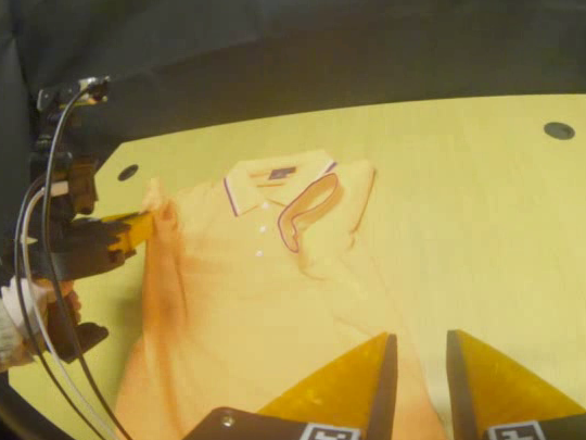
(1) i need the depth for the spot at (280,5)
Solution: approximately 54.9 cm
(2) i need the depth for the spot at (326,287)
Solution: approximately 36.4 cm
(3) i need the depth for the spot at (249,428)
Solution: approximately 8.1 cm
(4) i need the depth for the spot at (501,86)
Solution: approximately 53.3 cm
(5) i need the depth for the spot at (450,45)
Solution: approximately 50.9 cm
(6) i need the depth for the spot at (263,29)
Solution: approximately 59.9 cm
